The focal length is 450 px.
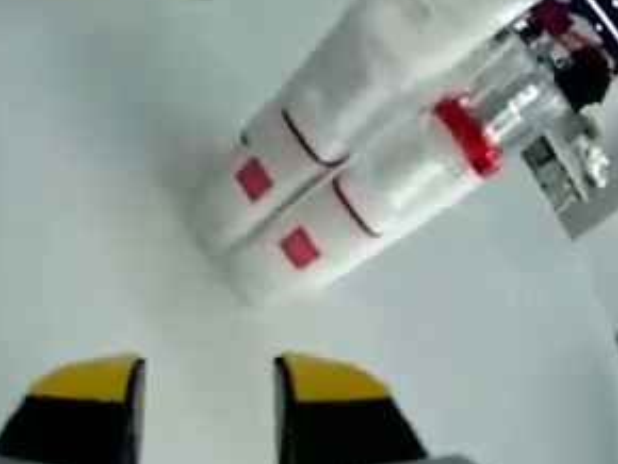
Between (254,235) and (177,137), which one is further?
(177,137)

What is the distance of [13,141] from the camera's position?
0.167 m

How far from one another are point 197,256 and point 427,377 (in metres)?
0.192

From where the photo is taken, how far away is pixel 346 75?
18.3cm

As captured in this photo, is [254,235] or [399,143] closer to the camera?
[399,143]

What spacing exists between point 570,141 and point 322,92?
135.56 inches

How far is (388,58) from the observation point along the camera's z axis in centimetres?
17.3

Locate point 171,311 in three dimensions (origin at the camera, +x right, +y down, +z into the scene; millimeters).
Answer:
(-59, 37, 191)

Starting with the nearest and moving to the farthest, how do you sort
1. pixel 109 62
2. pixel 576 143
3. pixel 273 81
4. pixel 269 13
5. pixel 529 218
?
1. pixel 109 62
2. pixel 273 81
3. pixel 269 13
4. pixel 529 218
5. pixel 576 143

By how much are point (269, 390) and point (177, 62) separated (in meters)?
0.215

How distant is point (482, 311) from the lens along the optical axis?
0.422 meters

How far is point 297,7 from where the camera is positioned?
486mm

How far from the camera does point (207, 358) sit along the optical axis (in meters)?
0.192

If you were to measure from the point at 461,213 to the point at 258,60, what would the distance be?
0.291m

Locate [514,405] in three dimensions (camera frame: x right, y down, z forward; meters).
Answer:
(0.212, 0.176, 0.390)

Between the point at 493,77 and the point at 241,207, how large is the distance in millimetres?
121

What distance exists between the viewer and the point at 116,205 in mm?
194

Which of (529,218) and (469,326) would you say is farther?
(529,218)

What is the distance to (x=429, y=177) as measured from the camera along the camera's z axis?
155 millimetres

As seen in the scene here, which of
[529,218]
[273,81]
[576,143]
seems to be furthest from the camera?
[576,143]

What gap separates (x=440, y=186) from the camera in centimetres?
16.3

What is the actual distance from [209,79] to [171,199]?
11.5 centimetres

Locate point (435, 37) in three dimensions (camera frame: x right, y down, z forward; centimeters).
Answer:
(5.4, -7.4, 16.2)
